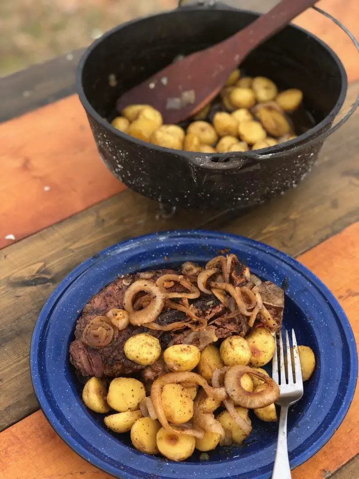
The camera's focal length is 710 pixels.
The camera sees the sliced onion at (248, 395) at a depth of six hundred fifteen millimetres.
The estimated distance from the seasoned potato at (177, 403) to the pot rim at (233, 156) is two hundred twenty-four millimetres.
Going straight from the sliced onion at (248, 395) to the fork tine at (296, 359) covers seventy-three millimetres.
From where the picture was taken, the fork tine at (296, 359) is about six hundred sixty-five millimetres away.
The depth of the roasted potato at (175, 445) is five hundred ninety-nine millimetres.
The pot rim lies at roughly six hundred forty-three millimetres from the camera.
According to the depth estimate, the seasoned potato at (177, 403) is six hundred thirteen millimetres from the camera.
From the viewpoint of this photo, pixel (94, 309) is six hundred seventy-nine millimetres away.
